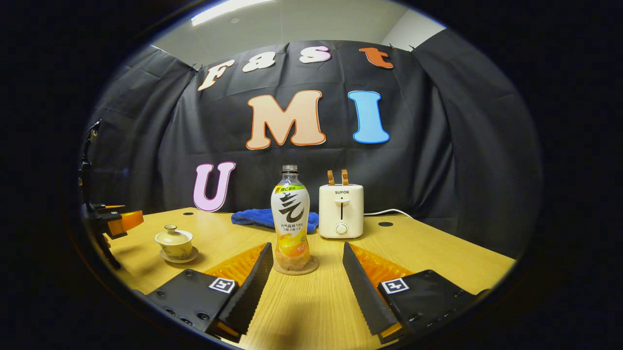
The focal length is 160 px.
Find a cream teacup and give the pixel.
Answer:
(174, 243)

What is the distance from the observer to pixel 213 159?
0.813m

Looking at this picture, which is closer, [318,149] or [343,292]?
[343,292]

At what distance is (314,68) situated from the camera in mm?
729

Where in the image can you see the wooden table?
(438, 253)

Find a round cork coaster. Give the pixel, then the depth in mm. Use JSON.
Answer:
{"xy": [311, 267], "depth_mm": 259}

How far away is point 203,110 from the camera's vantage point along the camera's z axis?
827mm

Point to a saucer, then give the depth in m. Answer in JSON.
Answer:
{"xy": [192, 256], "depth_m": 0.218}

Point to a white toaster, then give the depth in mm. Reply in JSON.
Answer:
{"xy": [341, 211], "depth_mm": 411}

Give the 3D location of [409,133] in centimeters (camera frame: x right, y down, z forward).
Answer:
(52.6, -28.0, 69.8)

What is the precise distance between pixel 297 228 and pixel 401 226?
43.4cm

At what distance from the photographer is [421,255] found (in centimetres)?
24.7

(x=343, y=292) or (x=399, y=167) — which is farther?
(x=399, y=167)

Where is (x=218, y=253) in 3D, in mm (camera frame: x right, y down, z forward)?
(-226, 204, 288)

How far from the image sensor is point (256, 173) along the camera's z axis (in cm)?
78.7

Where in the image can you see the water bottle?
(290, 218)

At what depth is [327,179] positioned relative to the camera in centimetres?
76.0

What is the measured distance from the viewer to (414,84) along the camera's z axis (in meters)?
0.676

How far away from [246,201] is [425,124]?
115.3 cm

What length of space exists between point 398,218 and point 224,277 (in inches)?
26.71

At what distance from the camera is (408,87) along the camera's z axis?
2.257 ft

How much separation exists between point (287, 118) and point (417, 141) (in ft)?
2.336
